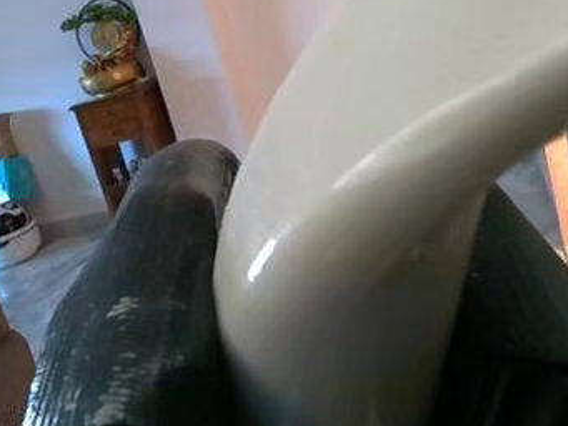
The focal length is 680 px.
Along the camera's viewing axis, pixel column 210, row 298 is 6.4 centimeters out.
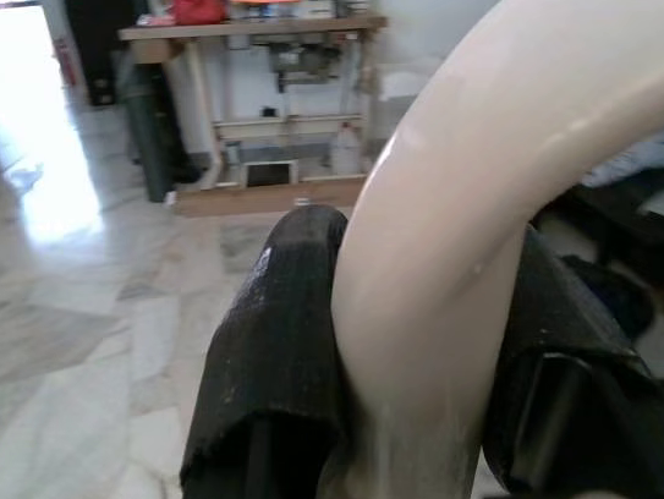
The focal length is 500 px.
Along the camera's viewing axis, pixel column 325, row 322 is 6.5 centimeters out.
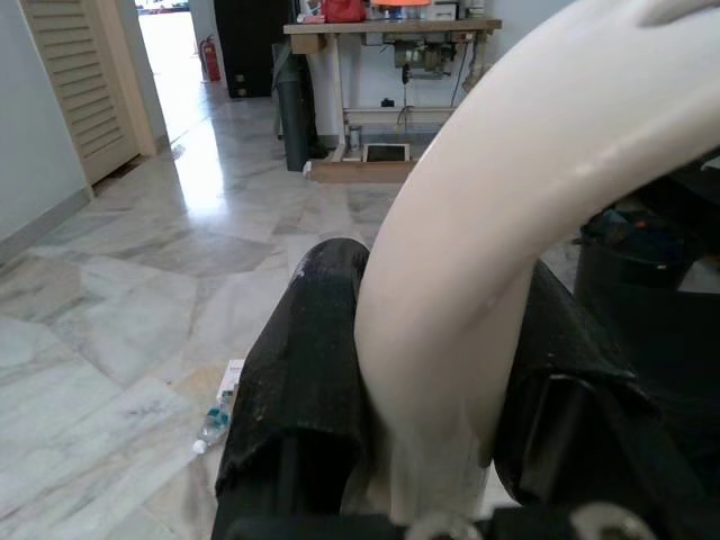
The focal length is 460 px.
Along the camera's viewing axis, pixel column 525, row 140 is 6.5 centimeters out.
